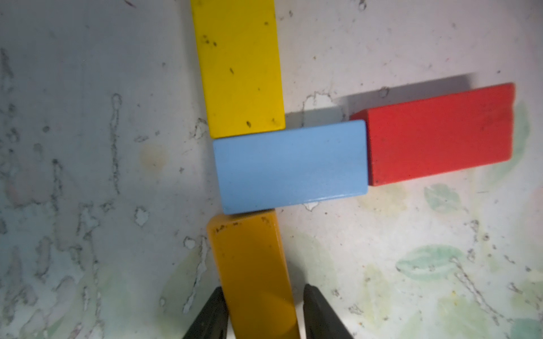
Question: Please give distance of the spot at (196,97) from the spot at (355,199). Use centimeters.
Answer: 8.5 centimeters

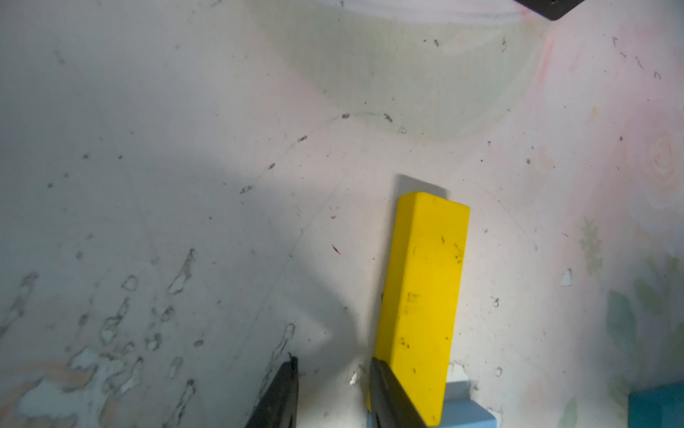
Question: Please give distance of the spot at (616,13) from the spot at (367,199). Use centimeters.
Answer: 22.1 centimeters

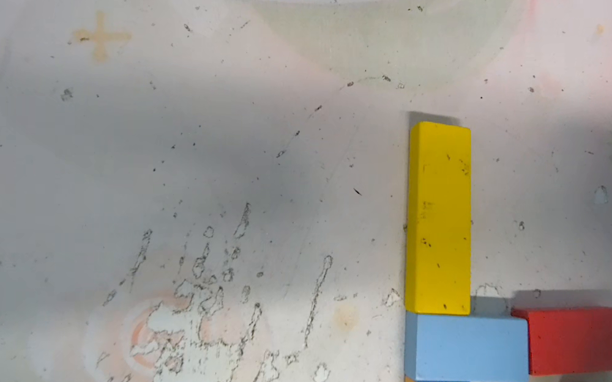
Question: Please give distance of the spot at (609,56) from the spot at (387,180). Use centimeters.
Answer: 17.4 centimeters

